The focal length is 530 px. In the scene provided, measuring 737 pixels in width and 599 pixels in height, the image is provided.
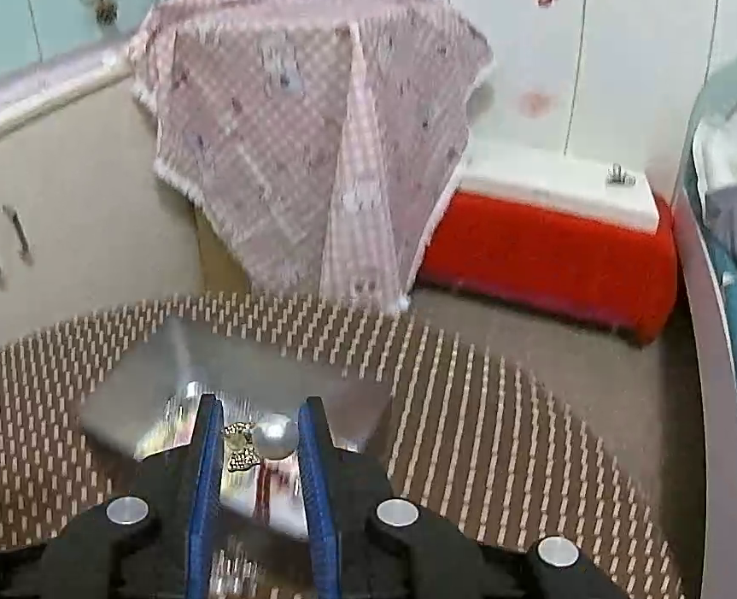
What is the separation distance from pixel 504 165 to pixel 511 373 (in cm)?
115.3

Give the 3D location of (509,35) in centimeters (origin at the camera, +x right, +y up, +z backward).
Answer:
(43.7, 73.7, -134.9)

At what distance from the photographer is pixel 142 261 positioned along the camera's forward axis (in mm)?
1088

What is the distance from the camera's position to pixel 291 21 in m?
0.853

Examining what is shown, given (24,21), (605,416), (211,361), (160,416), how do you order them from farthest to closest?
(605,416) → (24,21) → (211,361) → (160,416)

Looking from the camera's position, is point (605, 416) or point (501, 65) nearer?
point (605, 416)

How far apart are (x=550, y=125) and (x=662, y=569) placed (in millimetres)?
1439

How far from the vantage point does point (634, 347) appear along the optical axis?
138.8 centimetres

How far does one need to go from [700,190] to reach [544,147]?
515 mm

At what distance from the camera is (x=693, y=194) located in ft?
4.066

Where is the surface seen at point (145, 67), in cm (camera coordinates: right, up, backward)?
(-42.9, 46.9, -91.5)

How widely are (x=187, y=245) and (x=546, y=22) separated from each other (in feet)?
3.814

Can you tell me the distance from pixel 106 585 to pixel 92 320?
390mm

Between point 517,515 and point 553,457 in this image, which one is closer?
point 517,515

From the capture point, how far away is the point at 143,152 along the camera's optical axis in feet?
3.278

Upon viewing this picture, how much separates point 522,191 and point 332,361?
108.4cm

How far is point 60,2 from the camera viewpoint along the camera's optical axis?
0.772m

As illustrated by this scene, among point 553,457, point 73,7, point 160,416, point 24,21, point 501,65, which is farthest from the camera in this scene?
point 501,65

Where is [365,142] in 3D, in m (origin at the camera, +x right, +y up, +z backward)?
(0.000, 0.265, -0.874)

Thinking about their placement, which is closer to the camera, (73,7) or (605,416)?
(73,7)

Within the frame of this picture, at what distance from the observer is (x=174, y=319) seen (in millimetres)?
301

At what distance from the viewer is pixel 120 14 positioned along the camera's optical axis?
91.9cm

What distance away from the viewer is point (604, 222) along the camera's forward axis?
1249mm
